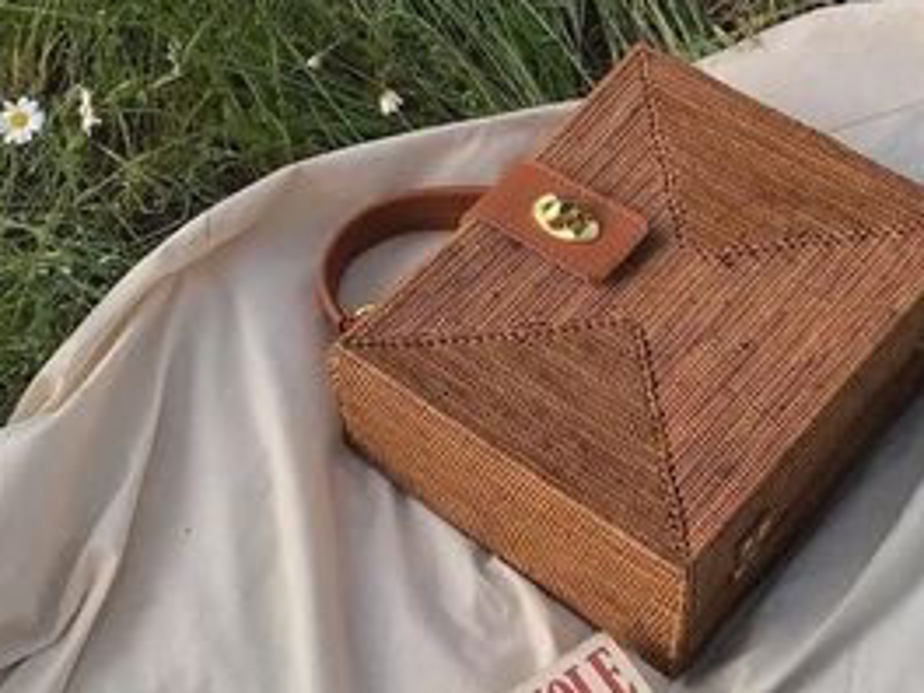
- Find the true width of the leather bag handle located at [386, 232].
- It's about 1.7 centimeters across.
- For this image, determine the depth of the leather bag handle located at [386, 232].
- Approximately 118.5 centimeters.
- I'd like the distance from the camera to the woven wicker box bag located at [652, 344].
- It's roughly 104.4 centimeters from the lens.
